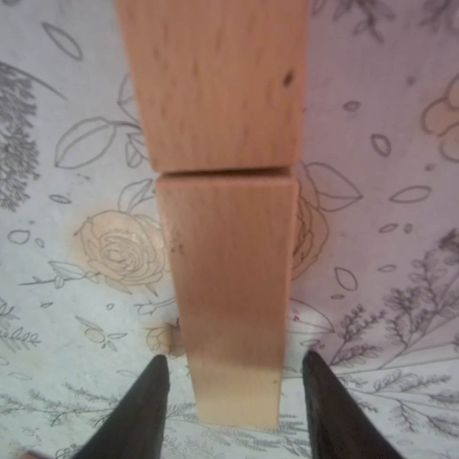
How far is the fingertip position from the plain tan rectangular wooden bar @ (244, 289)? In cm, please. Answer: Roughly 4.9 centimetres.
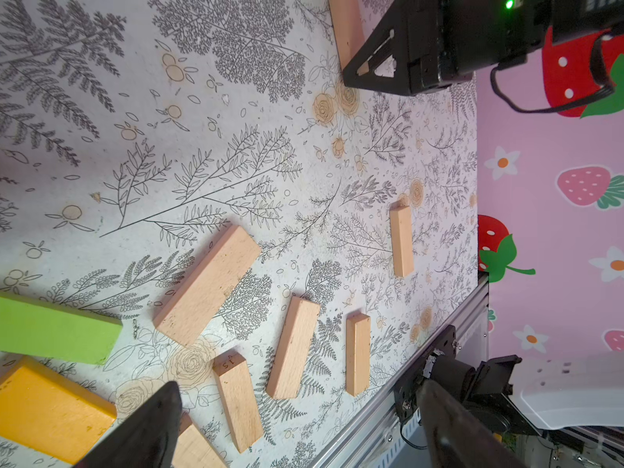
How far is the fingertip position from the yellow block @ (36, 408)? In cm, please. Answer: Roughly 15.6 centimetres.
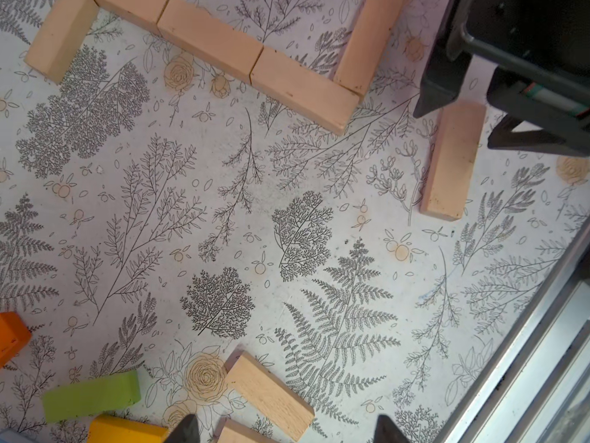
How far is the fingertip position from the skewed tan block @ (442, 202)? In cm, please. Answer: Roughly 20.9 centimetres.
